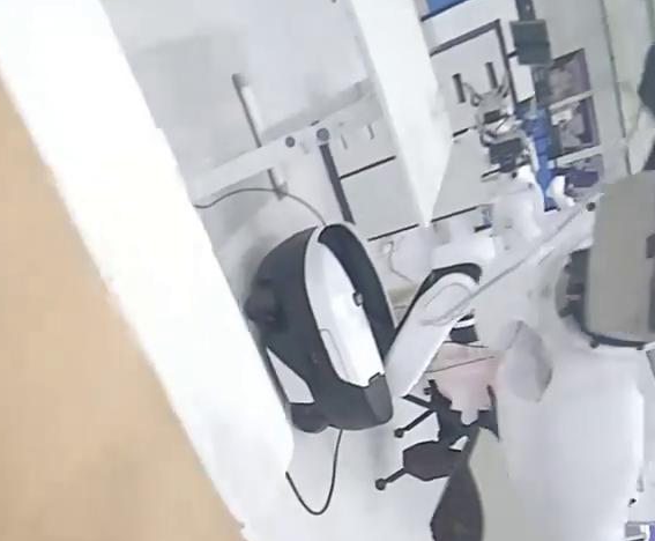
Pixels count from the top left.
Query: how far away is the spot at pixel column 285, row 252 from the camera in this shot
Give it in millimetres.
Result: It's about 1910 mm away.
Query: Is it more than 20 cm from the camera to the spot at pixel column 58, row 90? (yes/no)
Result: Yes.
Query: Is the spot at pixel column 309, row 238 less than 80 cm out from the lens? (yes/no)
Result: No.
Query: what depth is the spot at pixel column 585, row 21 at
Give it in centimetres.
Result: The spot at pixel column 585, row 21 sits about 625.5 cm away.
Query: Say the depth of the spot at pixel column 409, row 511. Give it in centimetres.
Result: It's roughly 292.9 cm from the lens.
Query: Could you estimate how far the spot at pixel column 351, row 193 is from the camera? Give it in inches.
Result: The depth is 123.1 in.
